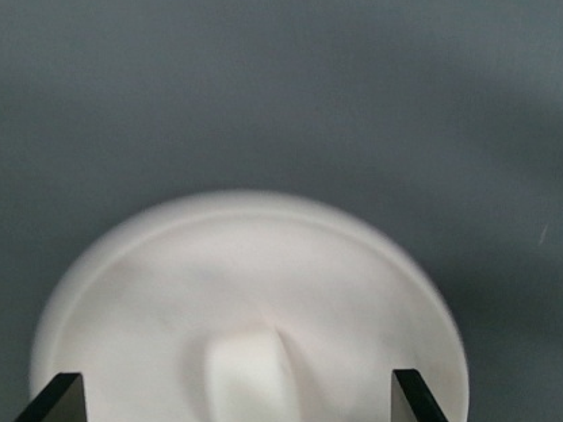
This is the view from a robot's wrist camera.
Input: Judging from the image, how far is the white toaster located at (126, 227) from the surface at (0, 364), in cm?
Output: I don't see the white toaster anywhere in the frame.
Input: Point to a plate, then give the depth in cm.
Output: (108, 284), 25.1 centimeters
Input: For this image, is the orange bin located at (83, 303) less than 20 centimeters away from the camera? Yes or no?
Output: There isn't an orange bin in this view.
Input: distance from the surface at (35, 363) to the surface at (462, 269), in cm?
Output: Roughly 22.6 centimeters.
